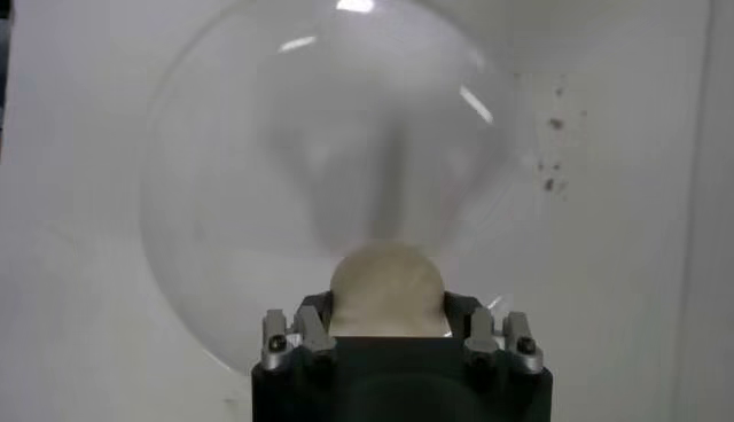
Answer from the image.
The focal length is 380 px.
1. Which would the camera see as farther away: the spot at pixel (467, 365) or the plate @ (252, 172)?
The plate @ (252, 172)
2. Are the camera and the spot at pixel (163, 215) separated by more than 0.1 m? (Y/N)
Y
3. dist the plate @ (252, 172) to the spot at pixel (351, 129)?
0.087 m
4. Depth of the spot at pixel (715, 148) from the viewer?
0.352 m
5. Find the distance between the spot at pixel (715, 148) and the spot at pixel (318, 235).
0.379 m
